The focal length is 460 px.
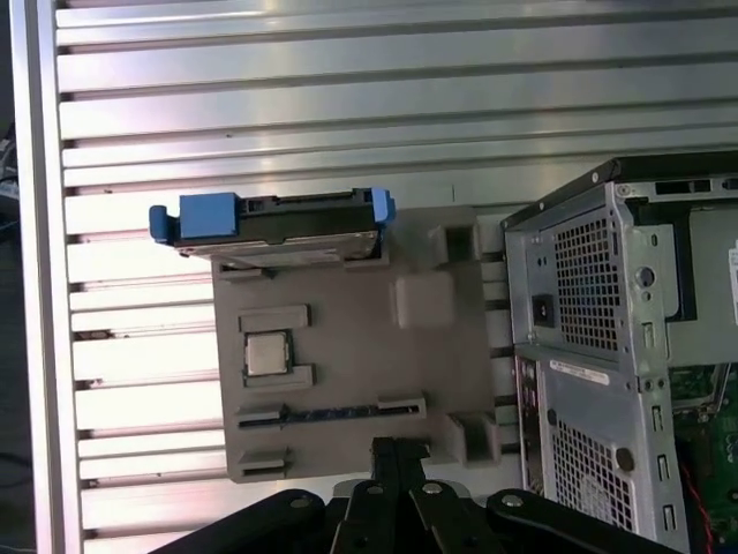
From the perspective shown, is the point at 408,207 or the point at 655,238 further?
the point at 408,207

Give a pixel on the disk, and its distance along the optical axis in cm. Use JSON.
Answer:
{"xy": [278, 225], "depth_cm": 22.3}

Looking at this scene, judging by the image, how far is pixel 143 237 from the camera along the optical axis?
1.235ft

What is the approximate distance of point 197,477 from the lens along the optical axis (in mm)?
371

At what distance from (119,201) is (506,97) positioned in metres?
0.338

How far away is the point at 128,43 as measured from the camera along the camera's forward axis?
0.384 m

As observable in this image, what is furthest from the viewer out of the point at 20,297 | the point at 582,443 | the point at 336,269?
the point at 20,297

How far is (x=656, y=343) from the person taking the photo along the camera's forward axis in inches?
8.24

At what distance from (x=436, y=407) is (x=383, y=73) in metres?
0.283

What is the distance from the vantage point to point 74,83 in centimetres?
38.0

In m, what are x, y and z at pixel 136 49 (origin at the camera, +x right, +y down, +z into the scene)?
(-0.196, -0.199, 0.384)

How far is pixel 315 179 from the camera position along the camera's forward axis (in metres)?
0.382

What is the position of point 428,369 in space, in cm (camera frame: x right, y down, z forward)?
(5.0, 7.0, 37.0)

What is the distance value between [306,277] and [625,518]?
259 millimetres

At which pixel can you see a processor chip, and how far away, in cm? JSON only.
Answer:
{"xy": [268, 354], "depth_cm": 35.7}

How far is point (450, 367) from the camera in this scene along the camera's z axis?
1.218 feet

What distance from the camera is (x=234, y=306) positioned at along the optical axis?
0.367 meters

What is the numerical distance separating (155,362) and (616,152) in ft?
1.400

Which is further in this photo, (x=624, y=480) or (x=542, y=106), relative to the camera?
(x=542, y=106)
